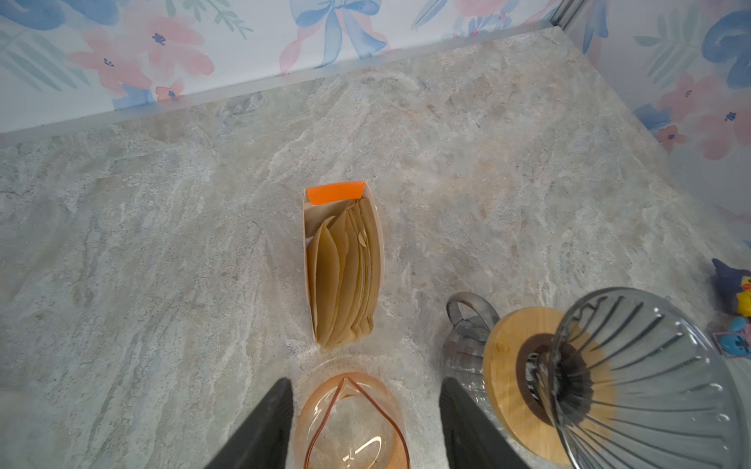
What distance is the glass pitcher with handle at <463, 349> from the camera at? 26.5 centimetres.
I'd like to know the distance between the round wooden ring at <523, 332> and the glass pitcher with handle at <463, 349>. 7.3 centimetres.
